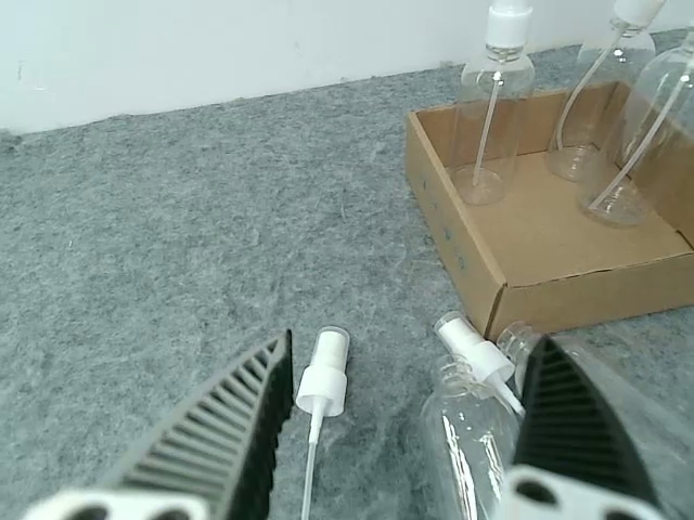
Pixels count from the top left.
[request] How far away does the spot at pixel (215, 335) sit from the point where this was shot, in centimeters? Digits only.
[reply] 25.1
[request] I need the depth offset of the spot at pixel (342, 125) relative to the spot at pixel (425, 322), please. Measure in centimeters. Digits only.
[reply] 11.7
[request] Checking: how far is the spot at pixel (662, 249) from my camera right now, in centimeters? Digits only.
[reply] 28.1
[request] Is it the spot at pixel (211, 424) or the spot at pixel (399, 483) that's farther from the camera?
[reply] spot at pixel (399, 483)
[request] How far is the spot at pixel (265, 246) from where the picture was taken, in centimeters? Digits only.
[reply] 28.6
